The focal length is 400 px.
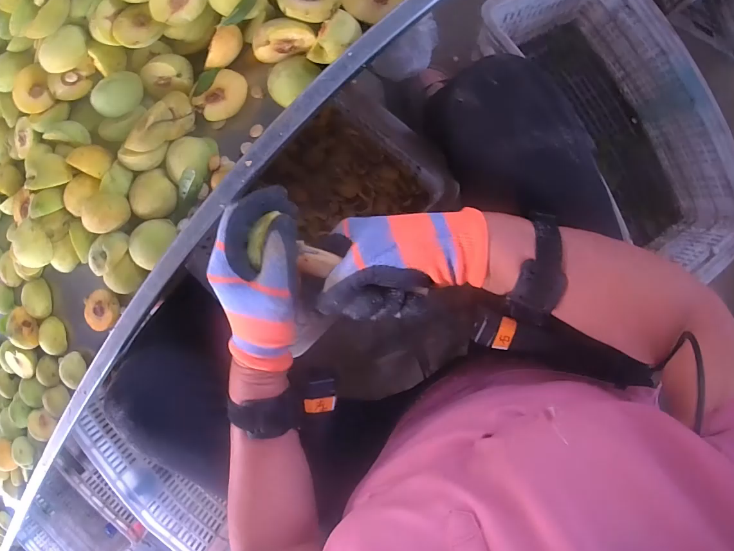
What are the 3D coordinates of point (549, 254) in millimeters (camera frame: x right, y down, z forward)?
(133, -19, 267)

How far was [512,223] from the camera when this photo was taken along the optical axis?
27.4 cm

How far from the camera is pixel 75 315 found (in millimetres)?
464

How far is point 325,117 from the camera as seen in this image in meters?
0.691

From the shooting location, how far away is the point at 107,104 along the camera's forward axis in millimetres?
325

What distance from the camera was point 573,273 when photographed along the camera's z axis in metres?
0.264

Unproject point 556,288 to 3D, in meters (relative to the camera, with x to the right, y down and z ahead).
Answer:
(0.141, 0.005, 0.271)

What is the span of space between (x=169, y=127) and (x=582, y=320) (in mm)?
415

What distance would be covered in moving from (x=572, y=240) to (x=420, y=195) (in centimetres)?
49.0

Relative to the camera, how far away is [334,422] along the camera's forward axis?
1.152 ft

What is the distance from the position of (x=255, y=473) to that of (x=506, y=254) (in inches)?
11.10

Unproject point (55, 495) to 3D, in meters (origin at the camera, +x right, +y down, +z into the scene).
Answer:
(-0.959, 0.661, 0.798)

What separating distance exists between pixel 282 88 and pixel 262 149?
0.073 metres

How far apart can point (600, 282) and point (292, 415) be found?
28.0 centimetres

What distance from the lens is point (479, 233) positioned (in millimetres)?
277

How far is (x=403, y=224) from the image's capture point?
28.3cm

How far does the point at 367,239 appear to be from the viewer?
11.25 inches

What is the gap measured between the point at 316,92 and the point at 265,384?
10.24 inches
